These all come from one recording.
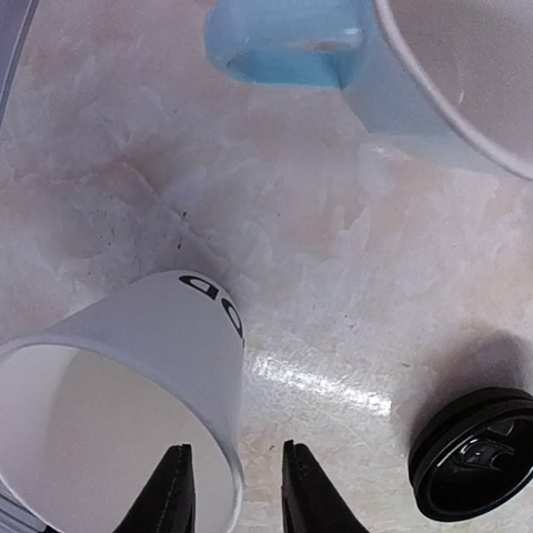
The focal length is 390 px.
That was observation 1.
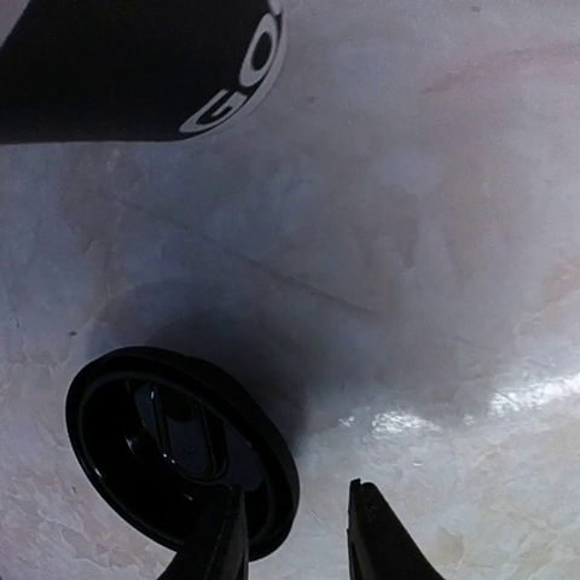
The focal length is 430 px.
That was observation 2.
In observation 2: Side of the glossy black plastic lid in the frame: left.
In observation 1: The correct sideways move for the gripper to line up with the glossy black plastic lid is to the right.
